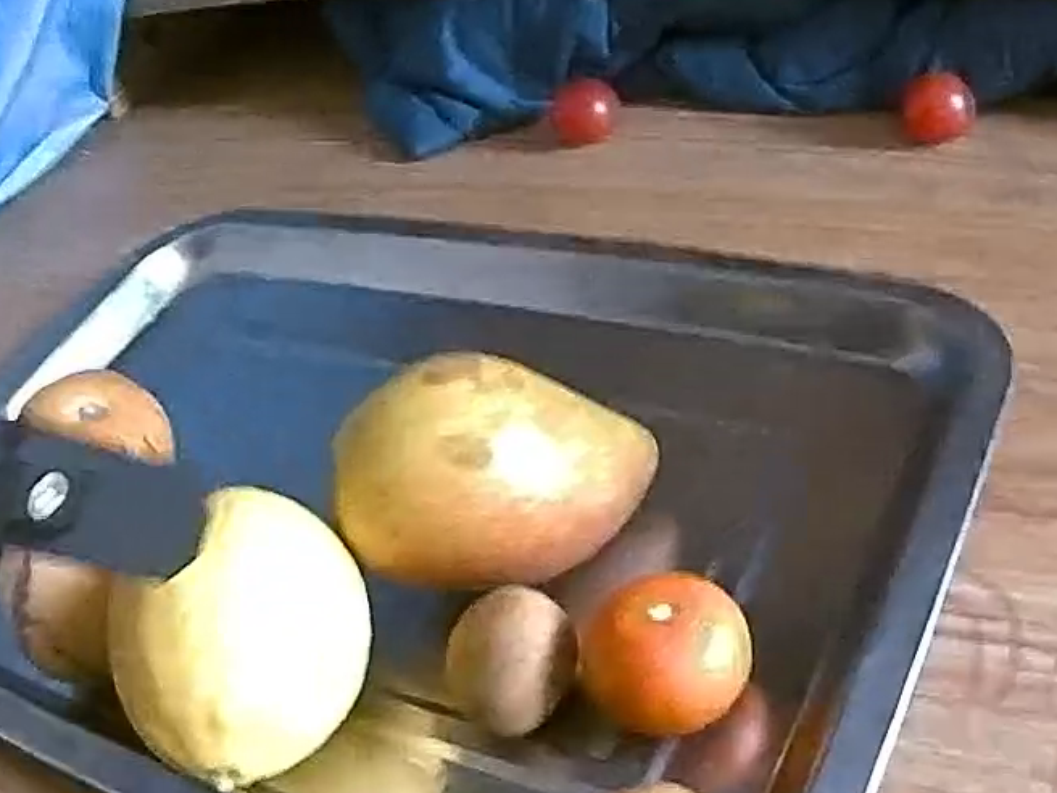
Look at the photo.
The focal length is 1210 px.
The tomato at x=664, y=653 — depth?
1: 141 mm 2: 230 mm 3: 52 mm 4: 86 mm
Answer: 2
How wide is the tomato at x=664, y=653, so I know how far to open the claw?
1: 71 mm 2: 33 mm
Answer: 2
